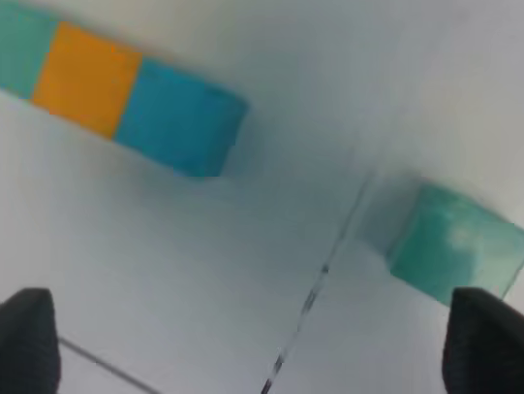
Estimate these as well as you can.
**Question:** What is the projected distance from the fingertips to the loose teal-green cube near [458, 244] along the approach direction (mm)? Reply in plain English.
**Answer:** The fingertips would draw even with the loose teal-green cube near [458, 244] after a forward move of 82 mm.

